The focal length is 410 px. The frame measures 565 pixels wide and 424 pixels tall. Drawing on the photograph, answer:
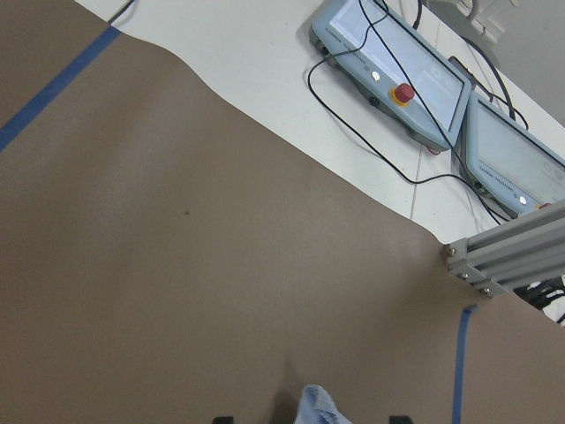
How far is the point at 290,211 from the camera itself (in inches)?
13.47

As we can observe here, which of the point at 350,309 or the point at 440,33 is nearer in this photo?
the point at 350,309

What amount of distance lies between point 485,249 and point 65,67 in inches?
14.76

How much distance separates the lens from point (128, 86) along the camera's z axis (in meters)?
0.31

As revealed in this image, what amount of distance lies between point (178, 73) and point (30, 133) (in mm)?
127

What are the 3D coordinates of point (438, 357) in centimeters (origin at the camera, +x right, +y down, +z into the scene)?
(13.6, 12.5, 35.9)

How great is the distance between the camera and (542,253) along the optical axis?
13.59 inches

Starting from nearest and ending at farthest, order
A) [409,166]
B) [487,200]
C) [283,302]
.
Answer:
[283,302] → [409,166] → [487,200]

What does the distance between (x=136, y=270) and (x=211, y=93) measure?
16.9cm

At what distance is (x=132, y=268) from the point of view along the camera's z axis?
26.0cm

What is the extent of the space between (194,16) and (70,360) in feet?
1.49

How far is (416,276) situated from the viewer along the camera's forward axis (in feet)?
1.26

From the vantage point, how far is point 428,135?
0.64 m

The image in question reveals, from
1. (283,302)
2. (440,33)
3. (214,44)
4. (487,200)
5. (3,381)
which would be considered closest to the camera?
(3,381)

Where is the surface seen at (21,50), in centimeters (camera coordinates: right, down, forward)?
(-18.0, -11.3, 28.1)

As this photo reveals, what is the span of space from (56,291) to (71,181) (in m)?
0.07

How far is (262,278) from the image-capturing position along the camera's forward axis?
0.995ft

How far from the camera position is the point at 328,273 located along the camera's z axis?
0.34 m

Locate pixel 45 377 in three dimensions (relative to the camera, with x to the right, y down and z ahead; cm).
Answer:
(-12.5, 8.6, 21.5)

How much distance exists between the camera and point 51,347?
8.71 inches

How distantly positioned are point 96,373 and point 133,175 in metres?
0.13

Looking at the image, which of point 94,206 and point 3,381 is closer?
point 3,381

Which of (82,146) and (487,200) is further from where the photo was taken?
(487,200)
